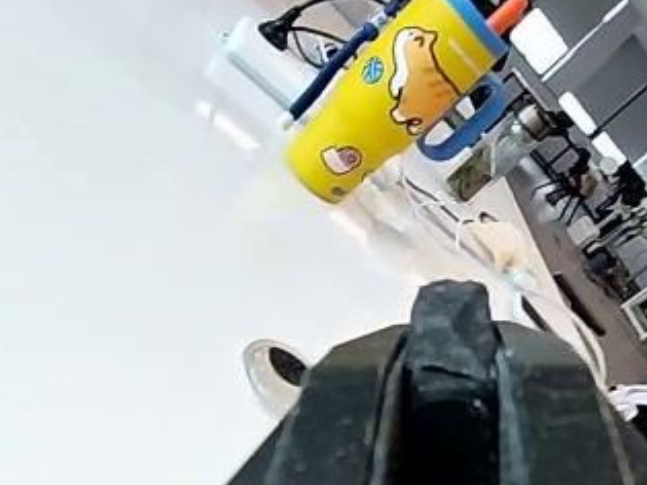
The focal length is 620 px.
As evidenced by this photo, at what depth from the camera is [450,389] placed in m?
0.076

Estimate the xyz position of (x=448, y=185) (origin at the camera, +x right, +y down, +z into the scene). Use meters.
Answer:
(0.195, -0.089, 0.962)

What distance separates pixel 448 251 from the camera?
732 millimetres

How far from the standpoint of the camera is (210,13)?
70.8 centimetres

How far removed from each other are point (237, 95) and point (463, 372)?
21.52 inches

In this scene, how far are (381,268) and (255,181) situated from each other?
132 millimetres

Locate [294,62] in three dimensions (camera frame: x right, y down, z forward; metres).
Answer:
(-0.026, -0.186, 0.689)

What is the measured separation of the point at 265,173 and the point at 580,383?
46.4 cm

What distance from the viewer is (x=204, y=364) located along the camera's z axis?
0.316 m

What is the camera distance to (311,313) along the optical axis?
1.371 ft

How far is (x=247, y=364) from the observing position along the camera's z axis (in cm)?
33.3

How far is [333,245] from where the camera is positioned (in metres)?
0.515

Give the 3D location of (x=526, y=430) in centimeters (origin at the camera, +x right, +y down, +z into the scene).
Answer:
(2.2, 2.0, 6.3)

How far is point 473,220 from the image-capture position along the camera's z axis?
35.91 inches

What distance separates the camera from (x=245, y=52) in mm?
651
